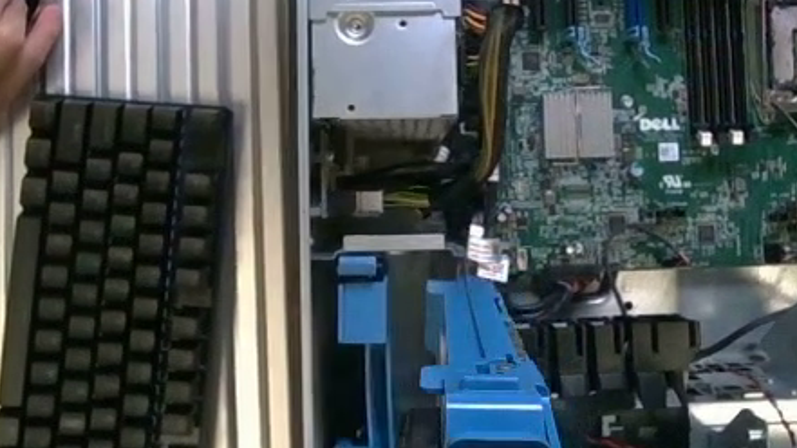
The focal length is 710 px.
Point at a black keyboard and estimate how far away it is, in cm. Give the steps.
Location: (129, 183)
Opposite edges: (6, 331), (207, 355)
Apparent span = √((207 - 6)² + (355 - 331)²) = 202 px
Physical span ≈ 12.2 cm
Depth = focal length × physical span / apparent span = 710 × 12.2 / 202 = 42.9 cm
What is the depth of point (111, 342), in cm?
43.0
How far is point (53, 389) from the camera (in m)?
0.429
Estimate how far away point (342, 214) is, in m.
0.337
